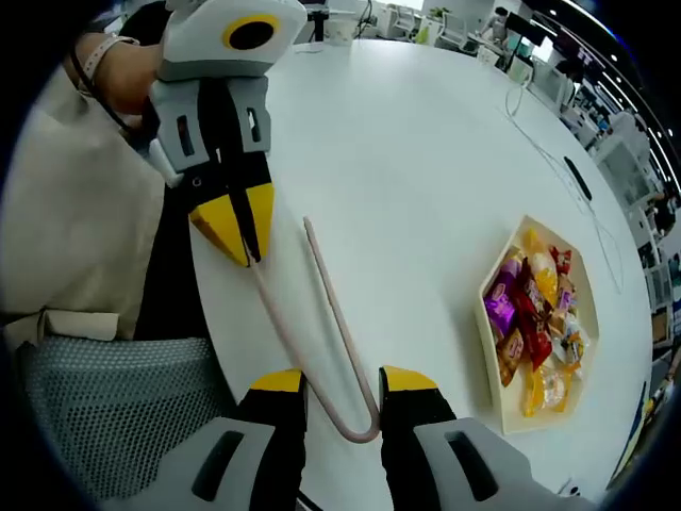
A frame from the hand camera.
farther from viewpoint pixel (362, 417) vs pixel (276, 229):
pixel (276, 229)
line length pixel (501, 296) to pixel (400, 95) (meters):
0.32
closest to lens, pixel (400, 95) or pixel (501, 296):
pixel (501, 296)
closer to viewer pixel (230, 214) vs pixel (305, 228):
pixel (230, 214)
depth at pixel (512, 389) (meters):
0.13
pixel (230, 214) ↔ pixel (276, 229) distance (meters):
0.06
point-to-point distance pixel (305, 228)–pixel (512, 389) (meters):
0.22
